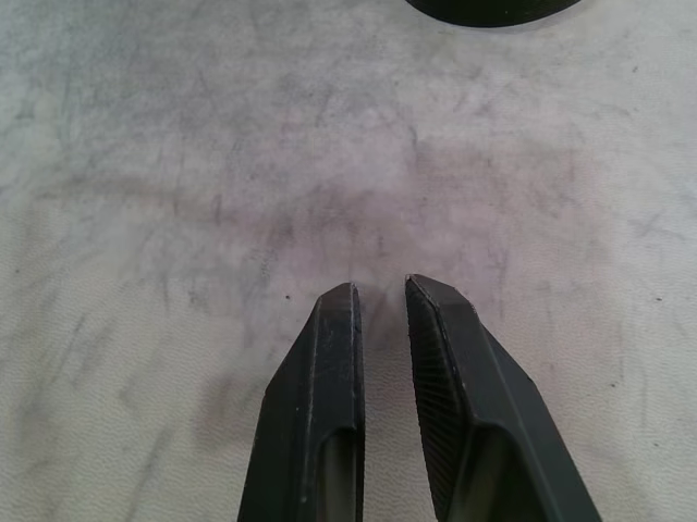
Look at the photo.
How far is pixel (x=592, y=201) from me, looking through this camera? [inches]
Around 4.6 in.
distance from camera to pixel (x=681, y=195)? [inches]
Around 4.6 in.
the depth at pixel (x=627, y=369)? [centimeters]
Around 9.8 cm.
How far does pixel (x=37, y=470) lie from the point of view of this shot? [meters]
Around 0.094 m.
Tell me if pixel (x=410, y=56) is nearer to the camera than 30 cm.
Yes.
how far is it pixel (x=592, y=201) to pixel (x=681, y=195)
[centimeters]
Around 2.6 cm.
